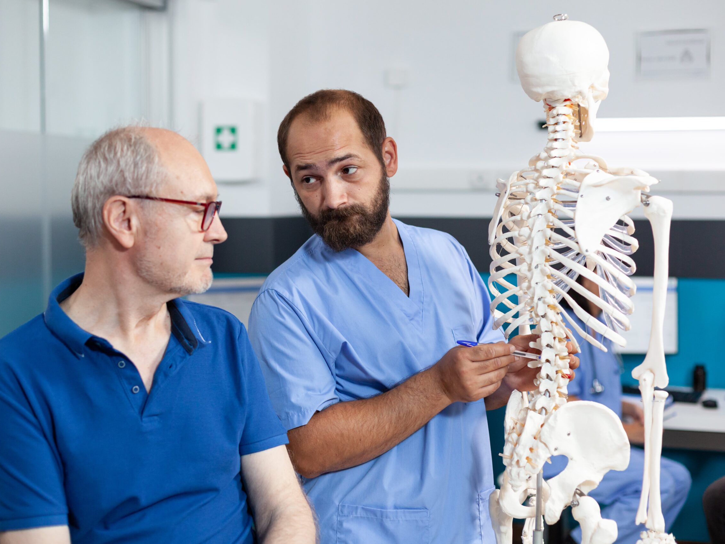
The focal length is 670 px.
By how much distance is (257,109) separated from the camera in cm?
302

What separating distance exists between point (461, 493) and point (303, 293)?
0.52 m

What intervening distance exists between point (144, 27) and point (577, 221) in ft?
8.01

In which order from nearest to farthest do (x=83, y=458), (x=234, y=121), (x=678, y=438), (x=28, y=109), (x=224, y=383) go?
(x=83, y=458), (x=224, y=383), (x=28, y=109), (x=678, y=438), (x=234, y=121)

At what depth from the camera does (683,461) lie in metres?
2.99

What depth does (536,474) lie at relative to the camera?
1.21 metres

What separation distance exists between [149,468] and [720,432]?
2300mm

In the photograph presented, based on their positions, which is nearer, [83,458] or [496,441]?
[83,458]

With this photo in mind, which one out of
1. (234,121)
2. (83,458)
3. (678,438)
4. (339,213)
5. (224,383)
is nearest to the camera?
(83,458)

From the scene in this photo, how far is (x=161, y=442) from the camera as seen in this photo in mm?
987

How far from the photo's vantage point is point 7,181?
1.95 metres

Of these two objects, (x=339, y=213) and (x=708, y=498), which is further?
(x=708, y=498)

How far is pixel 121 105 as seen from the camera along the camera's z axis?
2753mm

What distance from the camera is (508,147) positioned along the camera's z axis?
3169 millimetres

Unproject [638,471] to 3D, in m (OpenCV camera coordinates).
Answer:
(1.01, 0.73, 2.43)

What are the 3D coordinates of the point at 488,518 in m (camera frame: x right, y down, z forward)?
(0.27, 0.53, 1.42)

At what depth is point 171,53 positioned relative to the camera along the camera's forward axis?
301 centimetres

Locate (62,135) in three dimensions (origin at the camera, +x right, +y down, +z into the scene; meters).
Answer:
(-1.02, -0.46, 2.29)

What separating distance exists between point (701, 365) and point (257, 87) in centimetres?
234

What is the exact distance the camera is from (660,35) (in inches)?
115

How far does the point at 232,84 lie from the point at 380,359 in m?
2.09

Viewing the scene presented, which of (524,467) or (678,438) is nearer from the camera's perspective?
(524,467)

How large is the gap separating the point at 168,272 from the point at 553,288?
68cm
